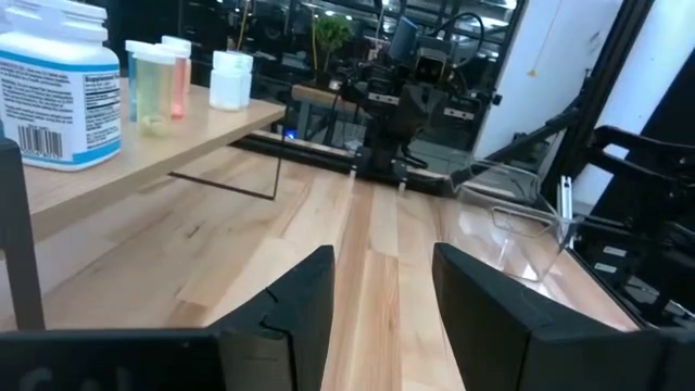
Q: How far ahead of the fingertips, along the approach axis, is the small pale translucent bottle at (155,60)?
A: 20.7 cm
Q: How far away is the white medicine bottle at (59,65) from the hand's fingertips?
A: 17.8 cm
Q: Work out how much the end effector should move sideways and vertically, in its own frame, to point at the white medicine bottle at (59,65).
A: 14.8 cm left, then 5.9 cm up
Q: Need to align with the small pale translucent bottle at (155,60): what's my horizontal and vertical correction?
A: 16.9 cm left, then 6.5 cm up
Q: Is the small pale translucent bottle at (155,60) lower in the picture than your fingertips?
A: no
